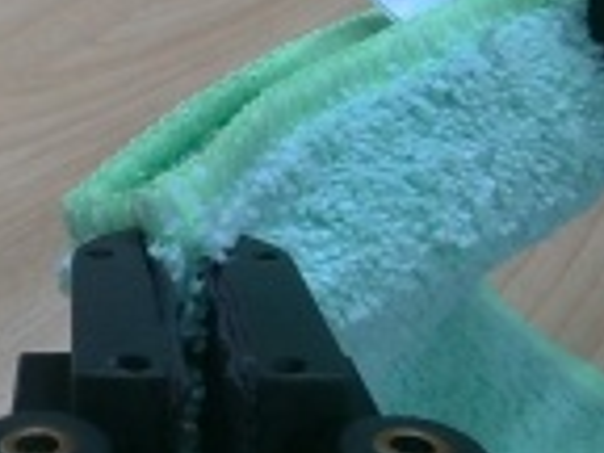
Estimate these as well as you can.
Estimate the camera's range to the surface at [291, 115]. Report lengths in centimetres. 11.2 centimetres.
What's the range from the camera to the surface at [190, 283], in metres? 0.101 metres.
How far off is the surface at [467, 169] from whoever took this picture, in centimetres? 12.9 centimetres.
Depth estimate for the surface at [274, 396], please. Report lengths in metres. 0.078 metres.
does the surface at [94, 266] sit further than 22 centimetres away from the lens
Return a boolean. False
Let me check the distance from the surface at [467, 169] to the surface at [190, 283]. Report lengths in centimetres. 4.6 centimetres.
